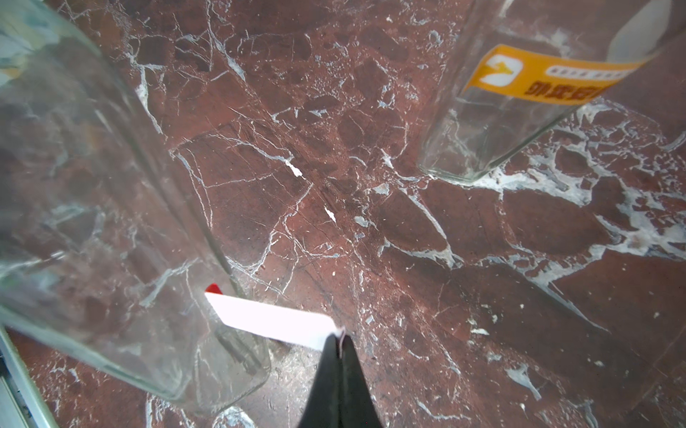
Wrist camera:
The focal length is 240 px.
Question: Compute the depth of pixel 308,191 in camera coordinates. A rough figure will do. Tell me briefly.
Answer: Estimated at 22 centimetres.

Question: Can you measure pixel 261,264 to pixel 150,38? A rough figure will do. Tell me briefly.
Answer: Roughly 28 centimetres in a straight line.

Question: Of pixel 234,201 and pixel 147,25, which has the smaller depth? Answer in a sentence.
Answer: The closer one is pixel 234,201.

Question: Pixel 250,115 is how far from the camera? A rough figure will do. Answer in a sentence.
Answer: Its depth is about 24 centimetres.

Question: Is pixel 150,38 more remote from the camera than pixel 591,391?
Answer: yes

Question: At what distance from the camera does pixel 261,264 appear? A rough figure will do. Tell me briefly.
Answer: Estimated at 22 centimetres.

